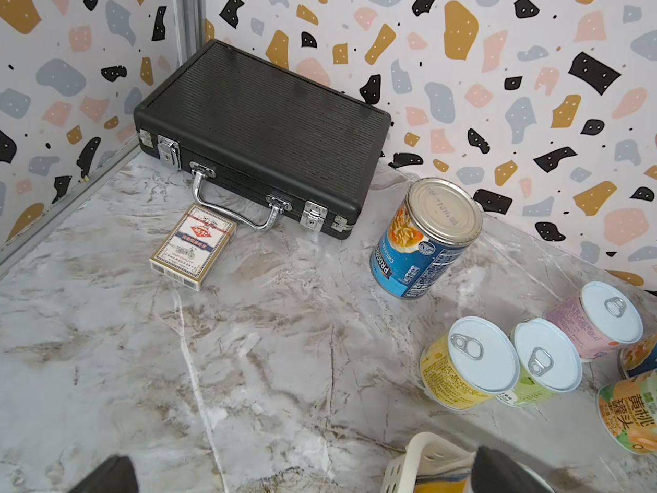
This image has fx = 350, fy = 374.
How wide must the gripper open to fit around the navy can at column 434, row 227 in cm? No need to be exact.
About 8 cm
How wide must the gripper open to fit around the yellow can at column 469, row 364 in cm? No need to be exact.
About 9 cm
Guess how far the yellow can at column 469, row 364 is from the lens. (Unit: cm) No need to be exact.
About 34 cm
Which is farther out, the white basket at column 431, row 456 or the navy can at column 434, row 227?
The navy can
